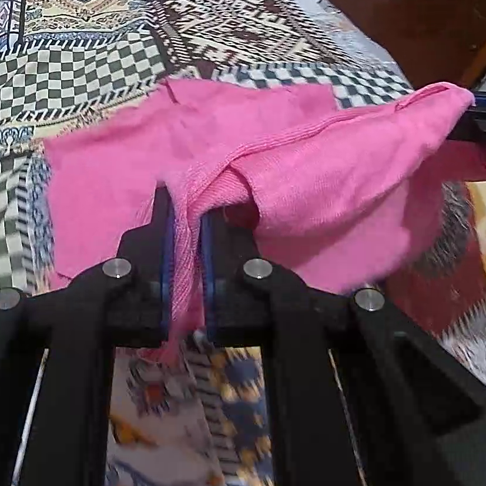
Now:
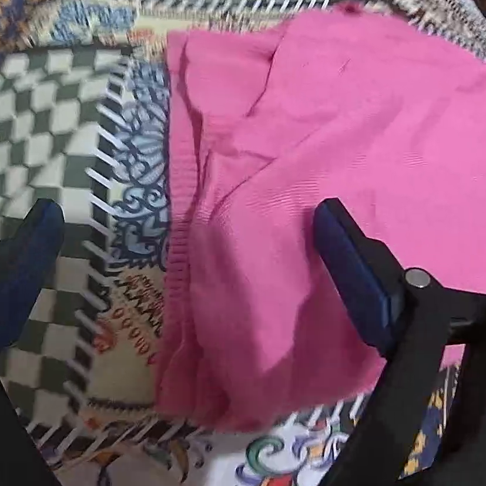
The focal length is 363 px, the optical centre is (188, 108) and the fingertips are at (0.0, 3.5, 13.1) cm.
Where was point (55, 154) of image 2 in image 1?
[0, 222]
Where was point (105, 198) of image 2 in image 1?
[27, 239]
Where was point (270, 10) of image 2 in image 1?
[116, 98]
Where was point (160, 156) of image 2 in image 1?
[47, 209]
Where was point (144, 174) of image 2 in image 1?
[42, 220]
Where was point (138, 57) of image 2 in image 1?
[34, 157]
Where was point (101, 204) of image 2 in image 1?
[26, 242]
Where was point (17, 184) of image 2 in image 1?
out of view
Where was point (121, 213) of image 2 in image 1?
[36, 243]
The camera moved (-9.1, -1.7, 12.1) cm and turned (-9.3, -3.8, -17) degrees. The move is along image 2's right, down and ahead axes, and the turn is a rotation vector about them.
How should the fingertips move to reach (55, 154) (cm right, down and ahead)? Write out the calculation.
Same point in image 1: (0, 222)
Lens distortion: too large to triangulate
Estimated depth ≈ 15.7 cm
Right of the camera ≈ -6.1 cm
Down from the camera ≈ 2.1 cm
Offset = (right, down, depth) − fingertips = (-6.1, 2.1, 15.7) − (0.0, 3.5, 13.1) = (-6.1, -1.4, 2.6) cm
Is that point where the fingertips would close? no
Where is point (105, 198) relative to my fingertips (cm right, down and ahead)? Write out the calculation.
Same point in image 1: (27, 239)
Lens distortion: too large to triangulate
Estimated depth ≈ 14.3 cm
Right of the camera ≈ -3.4 cm
Down from the camera ≈ 3.7 cm
Offset = (right, down, depth) − fingertips = (-3.4, 3.7, 14.3) − (0.0, 3.5, 13.1) = (-3.4, 0.2, 1.2) cm
Is that point where the fingertips would close? maybe
